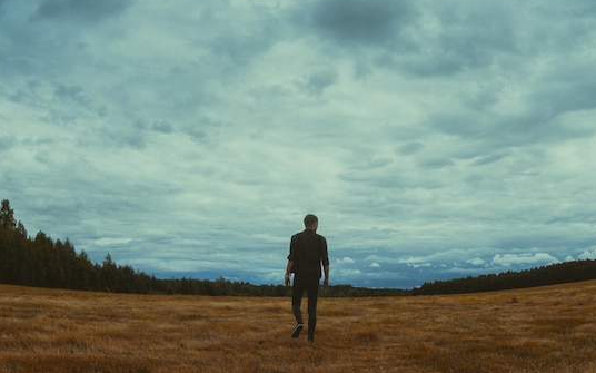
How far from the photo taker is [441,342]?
12693 millimetres

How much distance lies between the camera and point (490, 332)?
14675 millimetres

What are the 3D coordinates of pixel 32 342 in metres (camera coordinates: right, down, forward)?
(-6.23, 3.67, 11.24)

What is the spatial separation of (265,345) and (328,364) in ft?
9.85

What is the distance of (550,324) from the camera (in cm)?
1597

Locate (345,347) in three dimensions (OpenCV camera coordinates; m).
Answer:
(1.22, 4.17, 12.16)

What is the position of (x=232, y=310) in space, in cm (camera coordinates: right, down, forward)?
(-370, 705, 2695)

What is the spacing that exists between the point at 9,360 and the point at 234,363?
4032mm

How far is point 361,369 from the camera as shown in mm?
8941

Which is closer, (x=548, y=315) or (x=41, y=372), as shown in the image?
(x=41, y=372)

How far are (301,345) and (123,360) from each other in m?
4.53

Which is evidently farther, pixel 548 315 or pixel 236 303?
pixel 236 303

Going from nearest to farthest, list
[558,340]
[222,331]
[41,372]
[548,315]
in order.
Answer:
[41,372], [558,340], [222,331], [548,315]

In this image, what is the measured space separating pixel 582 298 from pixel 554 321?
47.7 feet

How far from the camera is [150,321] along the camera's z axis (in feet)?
59.9

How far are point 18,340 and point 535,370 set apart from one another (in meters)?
11.3

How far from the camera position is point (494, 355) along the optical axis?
403 inches

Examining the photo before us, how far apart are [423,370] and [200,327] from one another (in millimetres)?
9103

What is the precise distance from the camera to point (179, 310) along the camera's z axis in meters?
24.8

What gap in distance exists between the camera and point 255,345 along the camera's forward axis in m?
12.1

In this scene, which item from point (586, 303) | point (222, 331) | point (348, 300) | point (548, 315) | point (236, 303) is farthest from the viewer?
point (348, 300)

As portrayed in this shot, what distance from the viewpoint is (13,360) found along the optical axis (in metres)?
8.62

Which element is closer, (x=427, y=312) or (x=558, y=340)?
(x=558, y=340)
